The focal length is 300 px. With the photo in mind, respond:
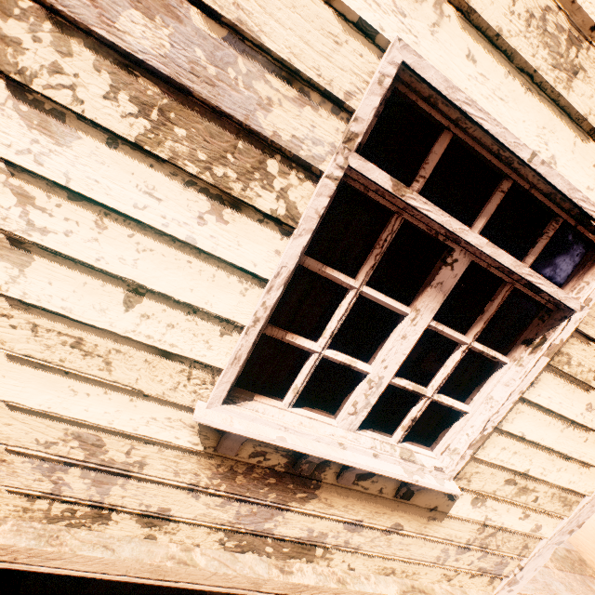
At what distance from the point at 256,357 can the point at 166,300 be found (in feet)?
1.71

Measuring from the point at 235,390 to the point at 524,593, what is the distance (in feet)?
10.3

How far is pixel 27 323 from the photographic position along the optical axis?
105 cm

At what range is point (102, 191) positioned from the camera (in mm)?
944

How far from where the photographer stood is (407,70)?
96 centimetres

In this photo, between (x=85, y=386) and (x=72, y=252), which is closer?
(x=72, y=252)

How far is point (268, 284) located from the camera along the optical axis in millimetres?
1120

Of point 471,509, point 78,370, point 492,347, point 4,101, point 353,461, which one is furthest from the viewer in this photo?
point 471,509

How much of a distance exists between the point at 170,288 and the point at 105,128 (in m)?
0.52

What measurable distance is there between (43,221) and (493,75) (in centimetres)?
158

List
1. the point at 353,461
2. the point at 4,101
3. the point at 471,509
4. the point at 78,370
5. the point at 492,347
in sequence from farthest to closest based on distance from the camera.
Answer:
1. the point at 471,509
2. the point at 492,347
3. the point at 353,461
4. the point at 78,370
5. the point at 4,101

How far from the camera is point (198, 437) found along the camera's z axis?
132 cm

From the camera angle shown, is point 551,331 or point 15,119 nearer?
point 15,119

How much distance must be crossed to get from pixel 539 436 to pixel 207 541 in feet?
6.30

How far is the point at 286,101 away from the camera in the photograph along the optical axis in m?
0.95

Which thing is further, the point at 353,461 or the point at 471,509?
the point at 471,509

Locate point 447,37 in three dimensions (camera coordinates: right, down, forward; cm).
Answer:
(49, -84, 96)

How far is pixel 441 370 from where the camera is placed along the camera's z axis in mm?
1523

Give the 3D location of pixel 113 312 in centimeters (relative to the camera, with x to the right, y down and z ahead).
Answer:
(-67, 6, 108)

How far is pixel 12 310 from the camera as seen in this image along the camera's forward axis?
1031 mm

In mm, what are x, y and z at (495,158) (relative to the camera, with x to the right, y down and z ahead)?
(769, -541, 1158)

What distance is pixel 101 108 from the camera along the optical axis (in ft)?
2.87

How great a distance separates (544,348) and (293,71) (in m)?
1.63
